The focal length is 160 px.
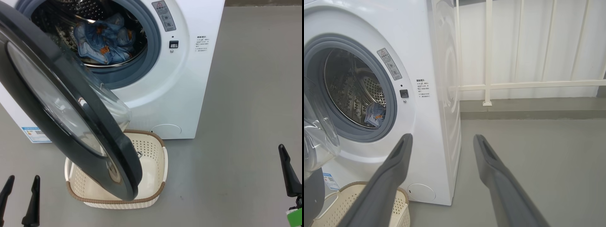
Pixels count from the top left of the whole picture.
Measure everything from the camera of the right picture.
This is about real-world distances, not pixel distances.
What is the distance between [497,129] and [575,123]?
0.563 meters

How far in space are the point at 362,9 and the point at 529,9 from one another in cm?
128.8

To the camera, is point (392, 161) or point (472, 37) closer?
point (392, 161)

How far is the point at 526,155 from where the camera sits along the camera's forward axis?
894 mm

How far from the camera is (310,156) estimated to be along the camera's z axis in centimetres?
27.0

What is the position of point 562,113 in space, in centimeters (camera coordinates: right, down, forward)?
(81.0, 0.1, 124.7)

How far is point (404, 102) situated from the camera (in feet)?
1.449

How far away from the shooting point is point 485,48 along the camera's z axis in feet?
4.505

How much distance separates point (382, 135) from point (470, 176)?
0.476 metres

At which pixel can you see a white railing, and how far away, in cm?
(536, 84), 137.1 cm

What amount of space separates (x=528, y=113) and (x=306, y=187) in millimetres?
1358

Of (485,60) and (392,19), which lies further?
(485,60)

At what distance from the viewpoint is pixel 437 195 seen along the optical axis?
57.1cm

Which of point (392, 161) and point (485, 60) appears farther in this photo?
point (485, 60)

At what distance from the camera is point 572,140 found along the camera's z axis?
3.233 feet

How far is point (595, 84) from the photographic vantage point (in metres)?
1.300

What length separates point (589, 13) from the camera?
1.170 m

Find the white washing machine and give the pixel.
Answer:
(432,63)

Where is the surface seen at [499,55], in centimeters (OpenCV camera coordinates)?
(36.6, -48.5, 139.0)

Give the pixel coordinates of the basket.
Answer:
(397,203)
